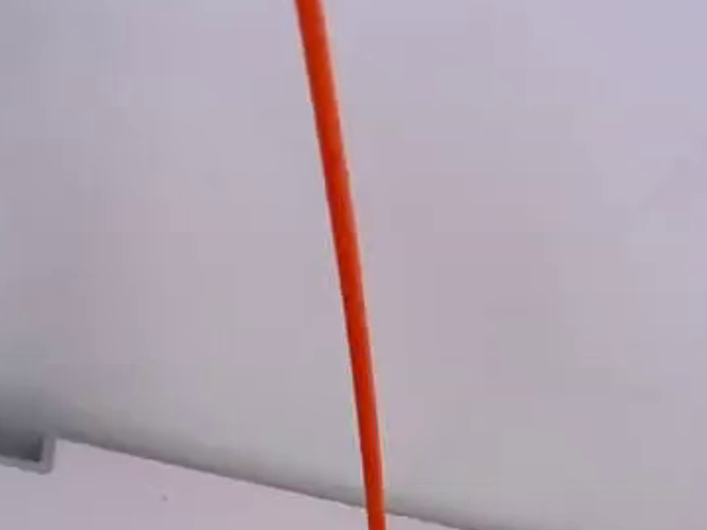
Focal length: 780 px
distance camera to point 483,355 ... 594 mm.
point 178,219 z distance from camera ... 479 mm.
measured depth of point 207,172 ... 466 mm.
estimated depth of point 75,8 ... 402 mm.
